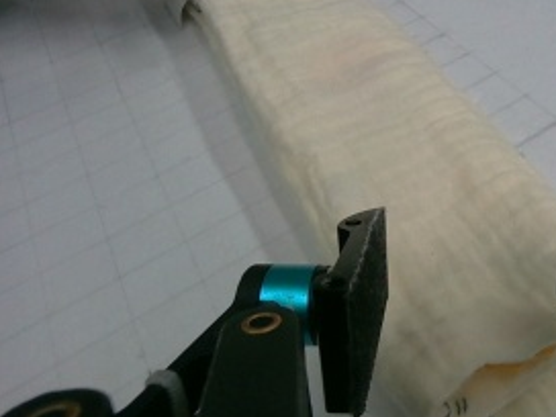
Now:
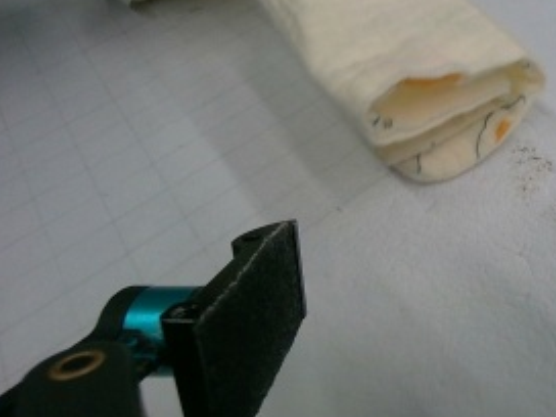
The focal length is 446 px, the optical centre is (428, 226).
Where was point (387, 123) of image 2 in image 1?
moved
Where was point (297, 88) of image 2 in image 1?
hidden
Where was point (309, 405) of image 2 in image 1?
out of view
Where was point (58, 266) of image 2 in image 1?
[42, 286]
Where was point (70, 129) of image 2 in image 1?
[75, 129]
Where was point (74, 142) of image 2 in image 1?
[78, 143]
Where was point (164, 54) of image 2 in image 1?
[183, 53]
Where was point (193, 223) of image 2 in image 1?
[193, 250]
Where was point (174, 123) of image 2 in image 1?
[185, 132]
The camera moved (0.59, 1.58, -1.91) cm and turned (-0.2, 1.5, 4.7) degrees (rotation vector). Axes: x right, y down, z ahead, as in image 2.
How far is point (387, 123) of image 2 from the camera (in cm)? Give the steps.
Match in image 1: it moved, so can't triangulate
Depth by eye ≈ 15.1 cm
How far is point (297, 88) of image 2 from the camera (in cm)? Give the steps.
Match in image 1: hidden, so can't triangulate
Depth by eye ≈ 21.3 cm
